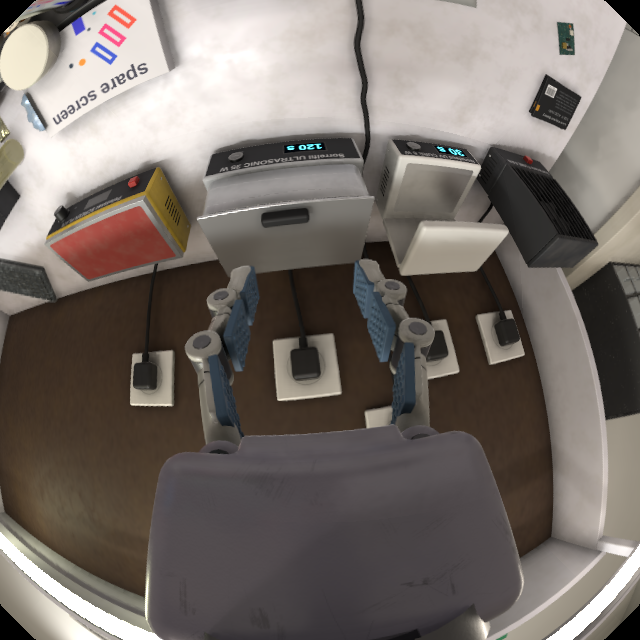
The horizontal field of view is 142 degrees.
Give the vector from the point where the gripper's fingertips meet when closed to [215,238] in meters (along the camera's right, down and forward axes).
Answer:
(-0.089, -0.061, 0.078)

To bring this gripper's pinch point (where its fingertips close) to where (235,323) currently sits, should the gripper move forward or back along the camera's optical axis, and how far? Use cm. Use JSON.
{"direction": "back", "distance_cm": 3.6}

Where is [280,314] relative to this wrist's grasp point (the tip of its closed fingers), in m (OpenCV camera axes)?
(-0.050, 0.007, 0.233)

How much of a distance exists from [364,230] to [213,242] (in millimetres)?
144

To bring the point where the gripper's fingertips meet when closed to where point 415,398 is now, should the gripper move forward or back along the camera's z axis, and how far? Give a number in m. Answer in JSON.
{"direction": "back", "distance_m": 0.066}

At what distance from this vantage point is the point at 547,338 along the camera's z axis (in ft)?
1.022

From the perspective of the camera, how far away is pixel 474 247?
0.772 ft

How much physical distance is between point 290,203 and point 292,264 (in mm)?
88

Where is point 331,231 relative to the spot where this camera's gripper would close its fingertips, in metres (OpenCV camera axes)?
(0.018, -0.069, 0.093)

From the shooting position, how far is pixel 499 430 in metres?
0.300

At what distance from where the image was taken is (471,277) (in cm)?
39.9

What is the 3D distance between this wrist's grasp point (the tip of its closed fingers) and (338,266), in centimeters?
27.6

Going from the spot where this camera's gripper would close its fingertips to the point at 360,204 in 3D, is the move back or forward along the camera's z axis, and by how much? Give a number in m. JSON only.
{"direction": "forward", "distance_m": 0.064}

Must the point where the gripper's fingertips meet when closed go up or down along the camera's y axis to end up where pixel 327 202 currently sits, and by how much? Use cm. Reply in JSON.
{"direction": "up", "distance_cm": 8.2}

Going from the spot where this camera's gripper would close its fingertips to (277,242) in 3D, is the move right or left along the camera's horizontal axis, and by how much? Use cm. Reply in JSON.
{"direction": "left", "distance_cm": 3.3}

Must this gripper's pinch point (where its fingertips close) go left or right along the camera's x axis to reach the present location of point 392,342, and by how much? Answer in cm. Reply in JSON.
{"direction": "right", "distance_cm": 4.1}

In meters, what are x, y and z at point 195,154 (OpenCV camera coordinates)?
(-0.140, -0.186, 0.224)

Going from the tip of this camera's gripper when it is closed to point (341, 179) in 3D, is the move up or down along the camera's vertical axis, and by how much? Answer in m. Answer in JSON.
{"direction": "up", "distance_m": 0.110}

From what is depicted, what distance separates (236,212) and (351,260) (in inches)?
5.45

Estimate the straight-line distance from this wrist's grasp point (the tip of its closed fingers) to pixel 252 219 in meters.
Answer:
0.108
